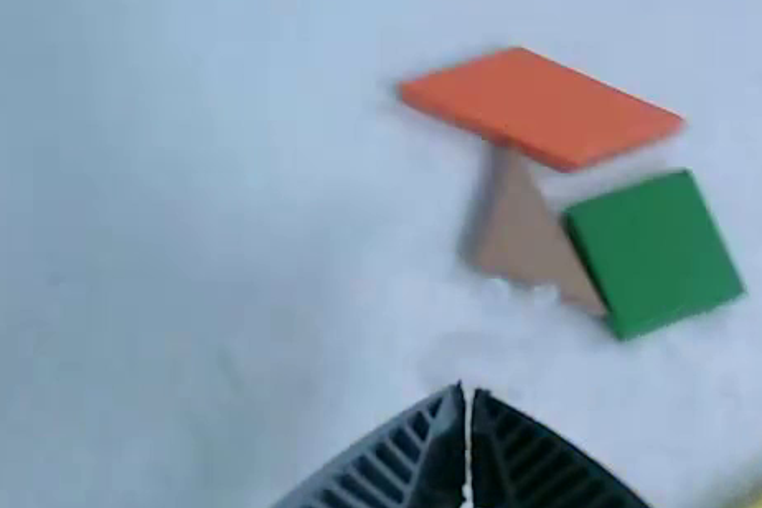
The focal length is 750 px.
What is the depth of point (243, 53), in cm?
20.1
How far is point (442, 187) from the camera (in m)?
0.19
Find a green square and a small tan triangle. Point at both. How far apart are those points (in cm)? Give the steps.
Green square: at (649, 244), depth ≈ 18.8 cm
Small tan triangle: at (525, 246), depth ≈ 18.7 cm
Difference in the image plane ≈ 3.1 cm
Depth difference = 18.8 - 18.7 = 0.1 cm
Distance = sqrt(difference in the image plane^2 + depth difference^2) = sqrt(3.1^2 + 0.1^2) = 3.1 cm
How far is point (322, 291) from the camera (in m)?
0.18
